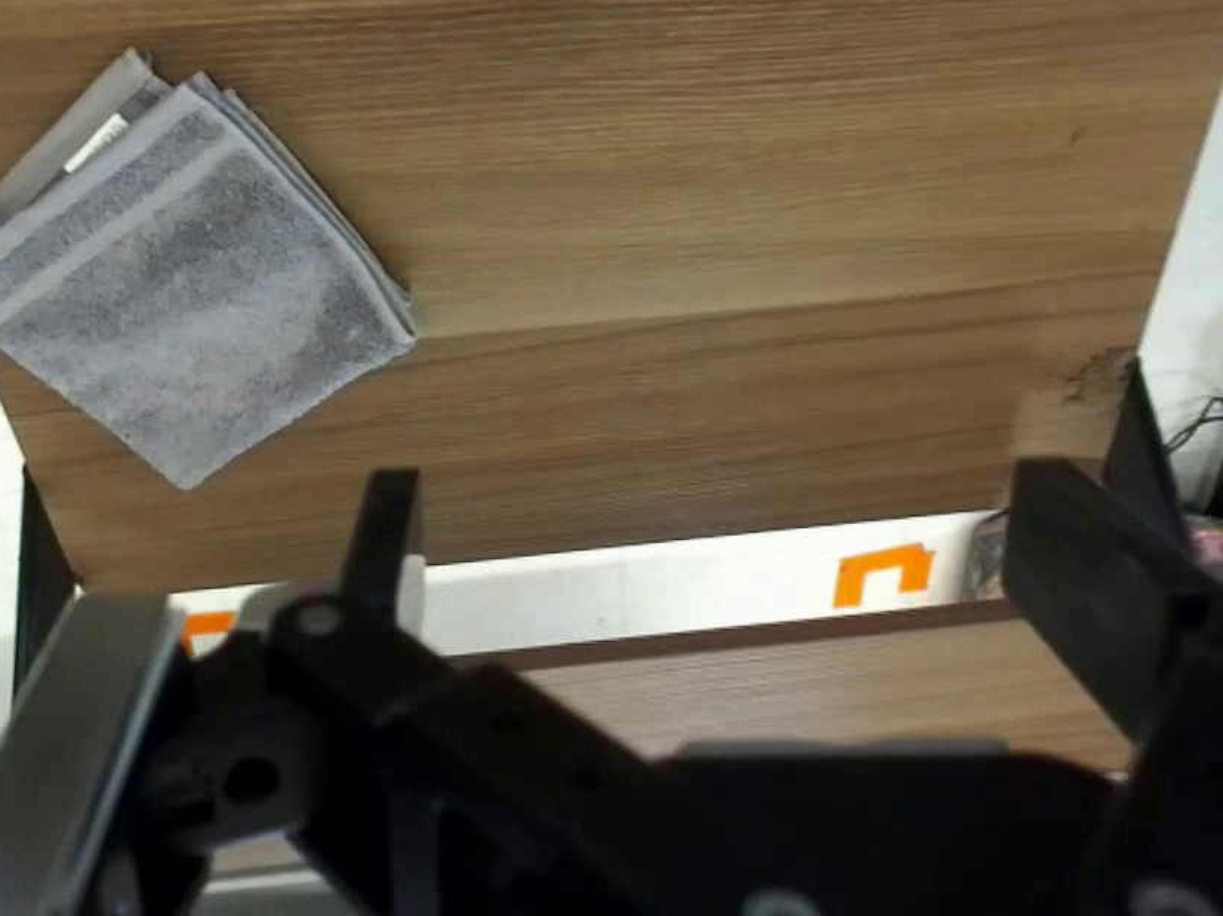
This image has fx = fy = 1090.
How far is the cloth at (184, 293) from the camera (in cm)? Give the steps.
Physical span ≈ 17.0 cm
Edges: (37, 147), (302, 411)
Span in pixels = √((302 − 37)² + (411 − 147)²) = 374 px
Depth = focal length × physical span / span in pixels = 1090 × 17.0 / 374 = 49.5 cm
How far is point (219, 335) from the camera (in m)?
0.517
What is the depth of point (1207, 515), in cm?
170.9
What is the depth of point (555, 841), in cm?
7.8
